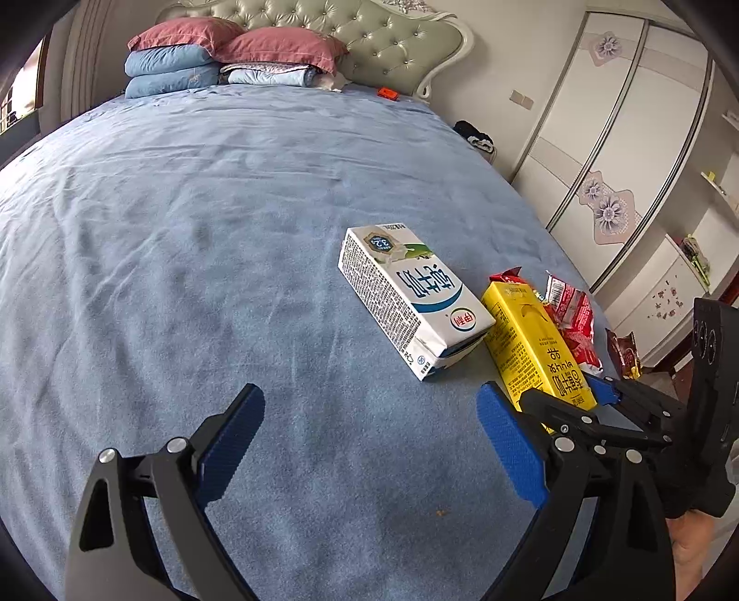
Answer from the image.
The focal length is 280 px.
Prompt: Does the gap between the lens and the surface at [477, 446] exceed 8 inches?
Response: no

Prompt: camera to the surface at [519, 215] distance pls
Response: It's about 18.2 inches away.

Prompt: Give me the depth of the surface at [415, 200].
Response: About 13.8 inches.

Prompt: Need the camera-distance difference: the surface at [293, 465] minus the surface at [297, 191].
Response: I'd say -6.8 inches.

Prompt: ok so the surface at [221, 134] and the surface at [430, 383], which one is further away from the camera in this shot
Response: Probably the surface at [221, 134].

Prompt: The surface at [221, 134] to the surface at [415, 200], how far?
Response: Approximately 14.4 inches.

